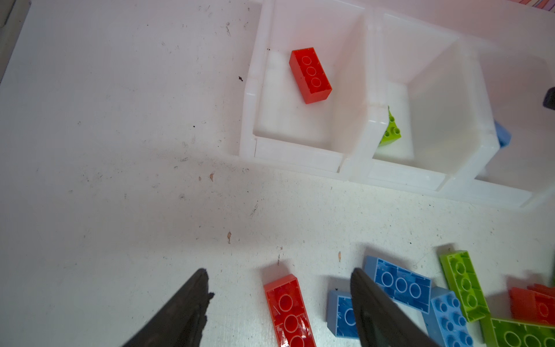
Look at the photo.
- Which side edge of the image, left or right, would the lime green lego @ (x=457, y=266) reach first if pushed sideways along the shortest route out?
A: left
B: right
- B
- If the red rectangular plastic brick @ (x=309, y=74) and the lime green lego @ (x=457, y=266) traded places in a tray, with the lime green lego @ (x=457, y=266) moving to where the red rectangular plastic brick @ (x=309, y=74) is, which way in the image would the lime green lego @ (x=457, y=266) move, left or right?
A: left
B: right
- A
